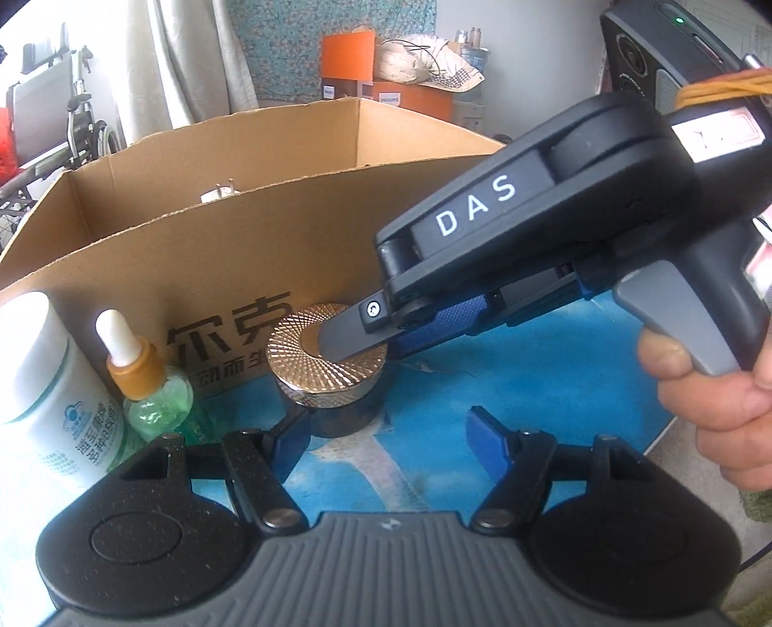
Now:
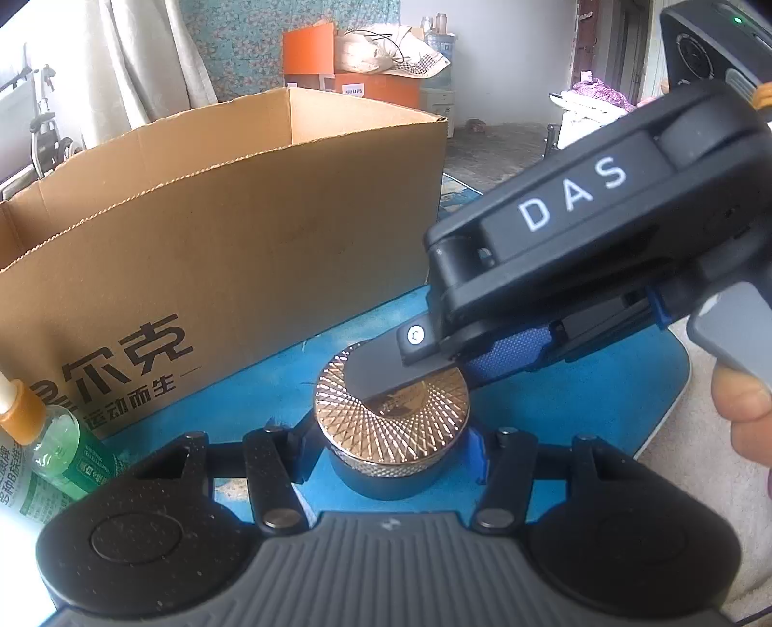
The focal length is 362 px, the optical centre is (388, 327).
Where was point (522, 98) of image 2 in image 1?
[549, 117]
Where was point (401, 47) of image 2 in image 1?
[438, 59]
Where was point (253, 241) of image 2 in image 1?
[365, 238]
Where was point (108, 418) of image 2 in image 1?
[198, 385]
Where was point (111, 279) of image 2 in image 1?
[241, 254]
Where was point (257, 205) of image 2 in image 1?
[375, 209]
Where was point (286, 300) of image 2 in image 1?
[377, 291]
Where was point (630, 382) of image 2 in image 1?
[647, 383]
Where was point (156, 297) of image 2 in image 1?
[276, 276]
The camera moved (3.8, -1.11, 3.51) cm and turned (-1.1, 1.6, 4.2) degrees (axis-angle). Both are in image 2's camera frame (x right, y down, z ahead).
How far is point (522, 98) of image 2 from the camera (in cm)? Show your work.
Same point in image 1: (549, 117)
Lens distortion: too large to triangulate
Depth by eye ≈ 249.8 cm
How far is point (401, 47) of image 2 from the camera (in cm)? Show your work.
Same point in image 1: (438, 59)
Lens distortion: too large to triangulate
Depth by eye ≈ 118.3 cm
